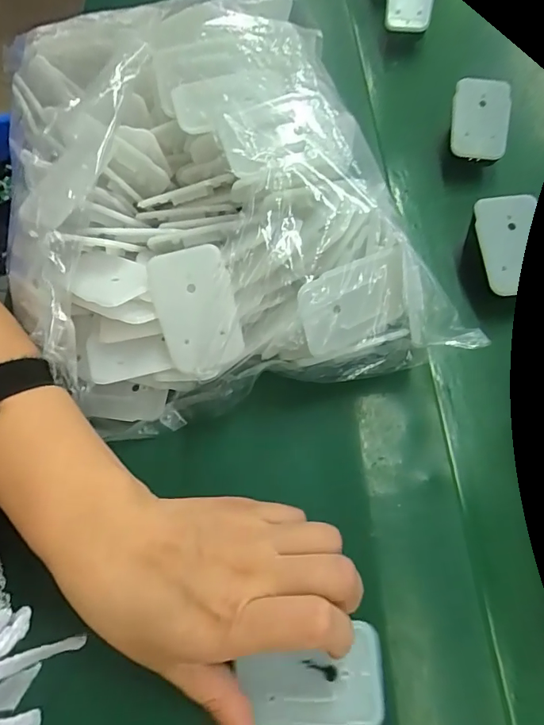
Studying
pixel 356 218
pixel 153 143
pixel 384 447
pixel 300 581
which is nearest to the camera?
pixel 300 581

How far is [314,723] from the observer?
8.46 inches

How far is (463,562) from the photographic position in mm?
243

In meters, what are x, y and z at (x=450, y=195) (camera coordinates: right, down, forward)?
(0.146, -0.137, 0.376)

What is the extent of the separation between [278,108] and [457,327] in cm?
16.4

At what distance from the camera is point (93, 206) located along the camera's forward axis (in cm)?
28.9

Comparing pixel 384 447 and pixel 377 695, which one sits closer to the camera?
pixel 377 695

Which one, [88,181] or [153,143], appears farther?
[153,143]

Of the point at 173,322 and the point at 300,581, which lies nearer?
the point at 300,581

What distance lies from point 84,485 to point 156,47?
0.264 meters

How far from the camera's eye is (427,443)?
0.270 meters

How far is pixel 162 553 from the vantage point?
204mm

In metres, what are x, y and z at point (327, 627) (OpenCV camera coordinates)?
(0.022, 0.104, 0.180)

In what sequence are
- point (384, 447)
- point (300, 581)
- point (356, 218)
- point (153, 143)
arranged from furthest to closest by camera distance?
1. point (153, 143)
2. point (384, 447)
3. point (356, 218)
4. point (300, 581)

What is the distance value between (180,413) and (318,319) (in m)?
0.107

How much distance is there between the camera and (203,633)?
0.611 ft

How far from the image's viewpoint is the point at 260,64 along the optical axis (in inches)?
10.98

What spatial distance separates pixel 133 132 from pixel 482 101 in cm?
25.5

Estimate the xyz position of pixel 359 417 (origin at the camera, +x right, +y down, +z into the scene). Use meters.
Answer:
(0.053, 0.033, 0.279)

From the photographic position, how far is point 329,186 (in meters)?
0.248

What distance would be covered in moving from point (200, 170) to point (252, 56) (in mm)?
74

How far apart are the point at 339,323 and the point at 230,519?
11.5 cm

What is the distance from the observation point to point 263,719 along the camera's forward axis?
0.713 ft
